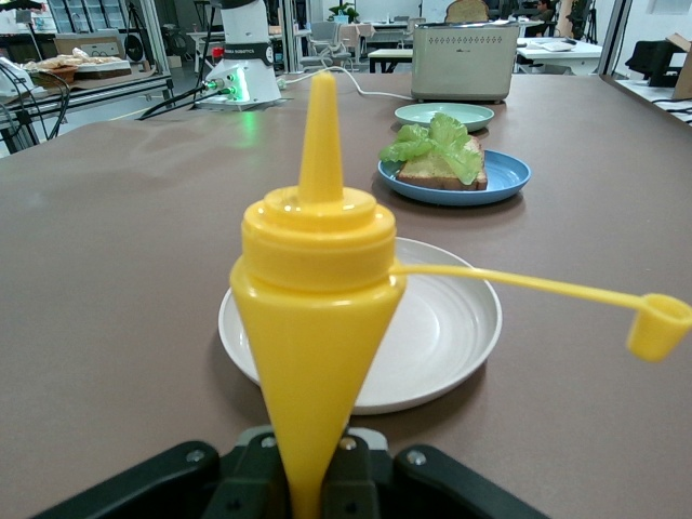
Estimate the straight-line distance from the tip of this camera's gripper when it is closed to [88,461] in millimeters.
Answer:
152

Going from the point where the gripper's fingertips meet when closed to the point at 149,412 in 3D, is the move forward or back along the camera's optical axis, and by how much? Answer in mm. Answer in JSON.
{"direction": "forward", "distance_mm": 88}

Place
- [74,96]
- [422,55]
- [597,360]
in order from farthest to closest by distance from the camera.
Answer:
[74,96]
[422,55]
[597,360]

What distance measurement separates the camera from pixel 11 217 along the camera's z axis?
0.507 metres

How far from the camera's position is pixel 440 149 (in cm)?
54.1

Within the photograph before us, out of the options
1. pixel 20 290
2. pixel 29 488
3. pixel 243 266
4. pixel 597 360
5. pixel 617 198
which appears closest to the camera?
pixel 243 266

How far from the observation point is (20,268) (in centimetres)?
40.2

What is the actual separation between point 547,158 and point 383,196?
0.307 m

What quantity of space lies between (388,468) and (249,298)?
62 mm

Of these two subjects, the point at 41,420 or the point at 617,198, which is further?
the point at 617,198

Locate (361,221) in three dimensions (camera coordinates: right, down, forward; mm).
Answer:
(3, -9, 94)

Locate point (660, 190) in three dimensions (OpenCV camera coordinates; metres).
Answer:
(0.399, -0.090, 0.531)

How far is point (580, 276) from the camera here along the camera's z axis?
1.202ft

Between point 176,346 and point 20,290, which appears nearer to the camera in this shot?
point 176,346

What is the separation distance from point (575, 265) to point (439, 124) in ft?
0.948

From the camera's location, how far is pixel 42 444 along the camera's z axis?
0.768ft

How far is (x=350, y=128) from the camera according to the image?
0.861 meters

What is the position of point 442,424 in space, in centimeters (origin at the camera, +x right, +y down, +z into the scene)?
(5.4, 9.3, 23.8)

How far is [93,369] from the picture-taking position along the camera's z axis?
284mm

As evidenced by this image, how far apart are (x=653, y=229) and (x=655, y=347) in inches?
16.43

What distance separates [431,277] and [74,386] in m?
0.273

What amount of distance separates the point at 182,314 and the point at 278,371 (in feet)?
0.866

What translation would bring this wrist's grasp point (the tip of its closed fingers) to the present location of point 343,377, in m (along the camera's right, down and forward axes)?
(0.009, -0.032, -0.063)

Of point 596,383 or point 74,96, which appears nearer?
point 596,383

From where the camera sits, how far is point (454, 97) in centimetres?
106.9

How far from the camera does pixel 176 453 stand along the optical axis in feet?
0.362

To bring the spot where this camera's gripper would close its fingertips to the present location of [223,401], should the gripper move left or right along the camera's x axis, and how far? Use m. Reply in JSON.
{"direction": "left", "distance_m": 0.067}
